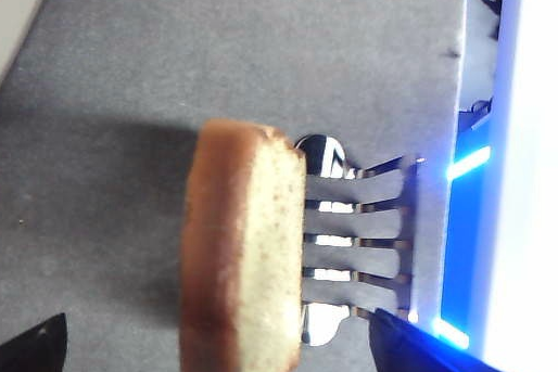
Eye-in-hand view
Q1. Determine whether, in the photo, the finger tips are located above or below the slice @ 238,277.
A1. below

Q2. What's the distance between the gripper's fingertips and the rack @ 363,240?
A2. 17.2 centimetres

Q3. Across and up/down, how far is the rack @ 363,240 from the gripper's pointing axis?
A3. 7.9 centimetres to the right, then 3.1 centimetres down

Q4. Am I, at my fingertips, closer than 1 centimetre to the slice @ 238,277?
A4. nope

